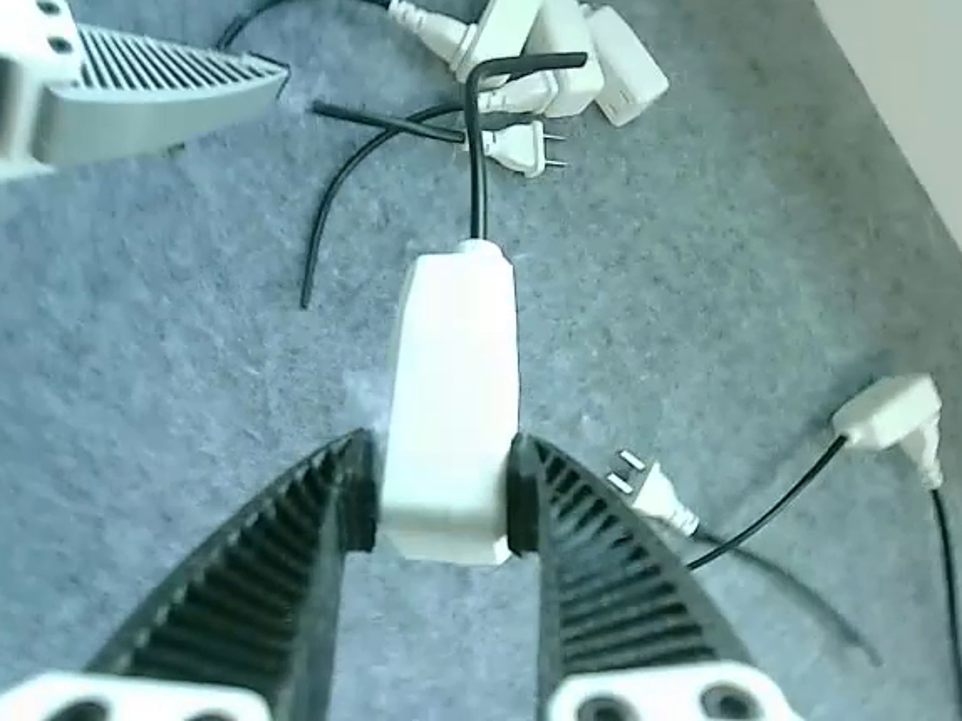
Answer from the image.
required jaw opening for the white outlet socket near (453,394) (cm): 2
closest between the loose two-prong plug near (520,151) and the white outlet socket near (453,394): white outlet socket
